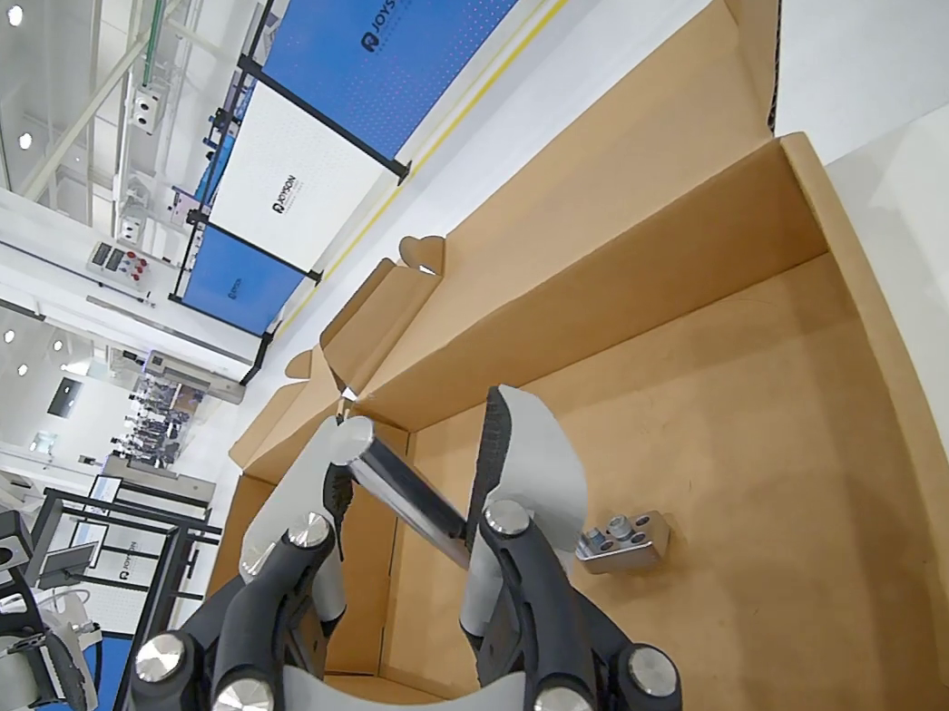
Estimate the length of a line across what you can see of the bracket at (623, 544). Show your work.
Physical size ≈ 2.5 cm
Opposite edges: (620, 515), (627, 571)
Size in pixels = √((627 − 620)² + (571 − 515)²) = 56 px
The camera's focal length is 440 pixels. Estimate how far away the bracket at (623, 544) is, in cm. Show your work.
Distance from the camera = focal length × physical size / size in pixels = 440 × 2.5 / 56 = 19.6 cm
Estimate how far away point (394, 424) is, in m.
0.396
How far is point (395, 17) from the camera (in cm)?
210.8
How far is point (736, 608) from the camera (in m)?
0.163
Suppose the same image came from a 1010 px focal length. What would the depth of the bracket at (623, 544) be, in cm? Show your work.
Distance from the camera = focal length × physical size / size in pixels = 1010 × 2.5 / 56 = 45.1 cm
